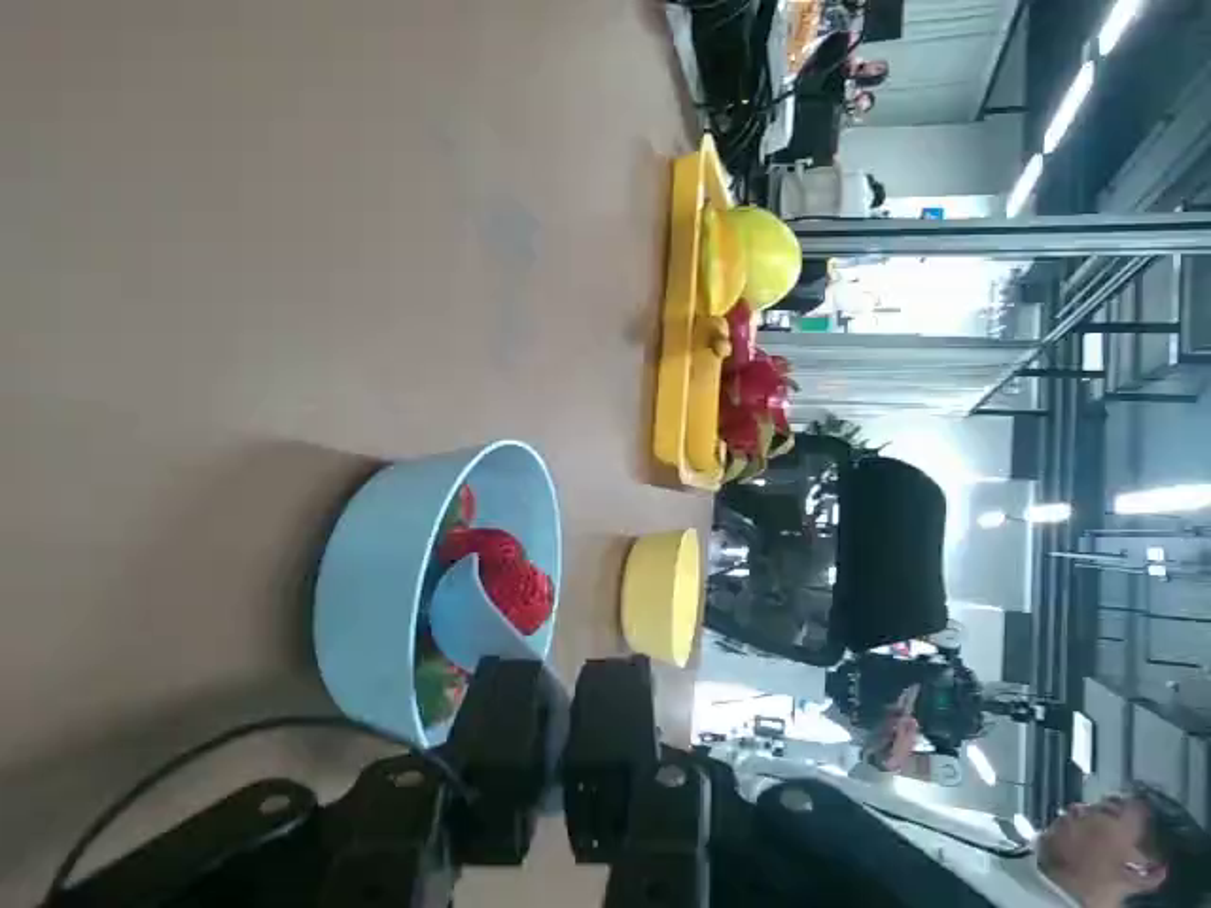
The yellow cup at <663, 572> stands 2.0 inches high.
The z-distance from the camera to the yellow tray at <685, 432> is 29.2 inches.
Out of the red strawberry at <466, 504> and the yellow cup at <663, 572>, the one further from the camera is the yellow cup.
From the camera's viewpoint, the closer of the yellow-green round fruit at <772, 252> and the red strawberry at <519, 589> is the red strawberry.
